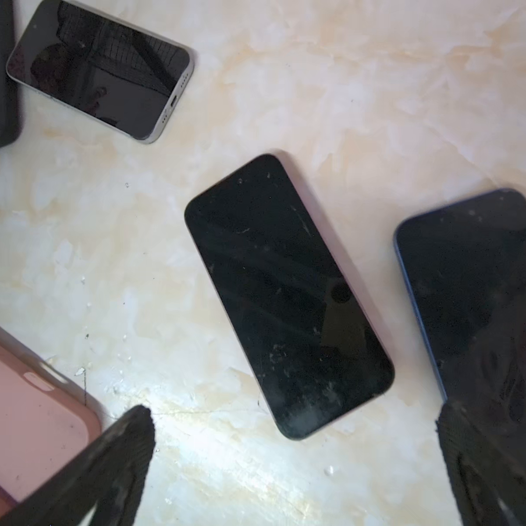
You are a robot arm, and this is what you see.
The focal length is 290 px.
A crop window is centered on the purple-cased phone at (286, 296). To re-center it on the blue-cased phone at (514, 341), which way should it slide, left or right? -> Right
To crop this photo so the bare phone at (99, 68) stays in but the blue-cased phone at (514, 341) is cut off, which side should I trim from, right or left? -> Right
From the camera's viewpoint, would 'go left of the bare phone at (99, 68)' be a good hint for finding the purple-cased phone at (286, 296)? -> No
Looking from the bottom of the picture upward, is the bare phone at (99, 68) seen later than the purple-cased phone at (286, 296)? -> Yes
